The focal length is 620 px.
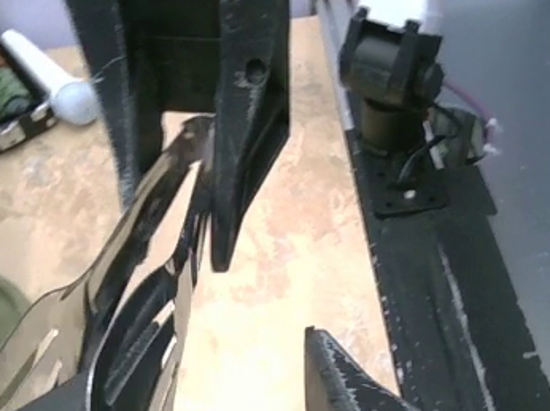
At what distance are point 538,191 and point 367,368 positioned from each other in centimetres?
24.7

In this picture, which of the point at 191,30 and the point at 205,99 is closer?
the point at 191,30

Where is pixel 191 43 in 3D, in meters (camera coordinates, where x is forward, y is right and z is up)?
(0.246, -0.033, 0.063)

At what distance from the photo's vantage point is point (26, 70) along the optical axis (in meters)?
0.768

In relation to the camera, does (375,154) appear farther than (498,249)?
Yes

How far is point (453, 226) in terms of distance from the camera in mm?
574

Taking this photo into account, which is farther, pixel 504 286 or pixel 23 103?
pixel 23 103

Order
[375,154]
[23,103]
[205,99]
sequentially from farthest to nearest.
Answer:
[23,103], [375,154], [205,99]

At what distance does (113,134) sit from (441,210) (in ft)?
1.356

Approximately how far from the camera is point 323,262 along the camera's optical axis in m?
0.567

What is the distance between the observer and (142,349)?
128 millimetres

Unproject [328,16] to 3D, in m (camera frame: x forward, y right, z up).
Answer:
(0.825, 0.069, 0.246)

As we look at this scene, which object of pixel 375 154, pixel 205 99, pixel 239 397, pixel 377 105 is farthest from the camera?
pixel 375 154

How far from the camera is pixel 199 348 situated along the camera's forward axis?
1.706 feet

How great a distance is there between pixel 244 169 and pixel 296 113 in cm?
46.9

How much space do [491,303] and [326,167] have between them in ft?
0.723

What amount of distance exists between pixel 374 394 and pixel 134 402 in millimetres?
47

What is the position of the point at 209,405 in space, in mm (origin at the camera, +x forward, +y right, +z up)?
(484, -53, -160)

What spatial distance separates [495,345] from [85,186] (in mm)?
436

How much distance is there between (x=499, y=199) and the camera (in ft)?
1.934

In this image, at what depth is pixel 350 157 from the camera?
25.74 inches

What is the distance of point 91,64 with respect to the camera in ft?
0.749

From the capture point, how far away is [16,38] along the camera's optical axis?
2.679 feet
